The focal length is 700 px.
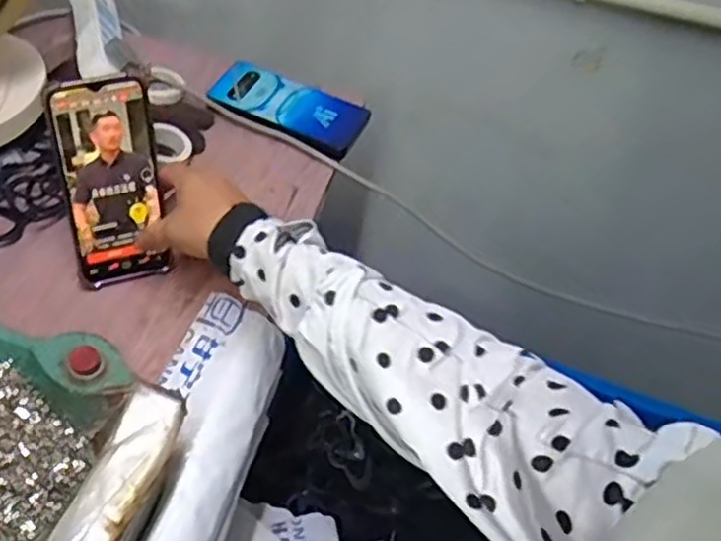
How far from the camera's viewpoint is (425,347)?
0.417 m

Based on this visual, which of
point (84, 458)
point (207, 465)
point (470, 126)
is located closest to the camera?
point (84, 458)

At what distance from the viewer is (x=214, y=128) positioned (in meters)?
0.697

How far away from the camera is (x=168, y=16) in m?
1.008

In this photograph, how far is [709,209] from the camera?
3.435ft

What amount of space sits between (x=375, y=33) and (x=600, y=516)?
0.764m

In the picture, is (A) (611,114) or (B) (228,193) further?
(A) (611,114)

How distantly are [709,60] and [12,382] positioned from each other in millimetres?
805

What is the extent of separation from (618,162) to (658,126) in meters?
0.075

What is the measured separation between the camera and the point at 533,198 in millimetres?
1103

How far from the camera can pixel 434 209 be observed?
114.9cm

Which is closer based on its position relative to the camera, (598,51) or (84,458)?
(84,458)

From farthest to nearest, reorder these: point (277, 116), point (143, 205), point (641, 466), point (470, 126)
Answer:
point (470, 126) → point (277, 116) → point (143, 205) → point (641, 466)

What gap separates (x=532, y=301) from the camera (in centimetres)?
120.4

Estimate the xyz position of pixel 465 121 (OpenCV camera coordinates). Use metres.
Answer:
(0.141, -0.211, 1.039)

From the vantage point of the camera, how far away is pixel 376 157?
1100 mm

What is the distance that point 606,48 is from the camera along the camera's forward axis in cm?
88.0

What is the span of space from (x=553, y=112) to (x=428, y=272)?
0.350 meters

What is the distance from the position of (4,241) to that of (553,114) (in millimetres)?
720

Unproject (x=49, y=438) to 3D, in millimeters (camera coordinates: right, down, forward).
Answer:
(-191, 105, 410)

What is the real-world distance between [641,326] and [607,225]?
0.176m

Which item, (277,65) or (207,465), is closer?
(207,465)

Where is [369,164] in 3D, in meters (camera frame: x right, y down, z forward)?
(0.009, -0.165, 1.107)
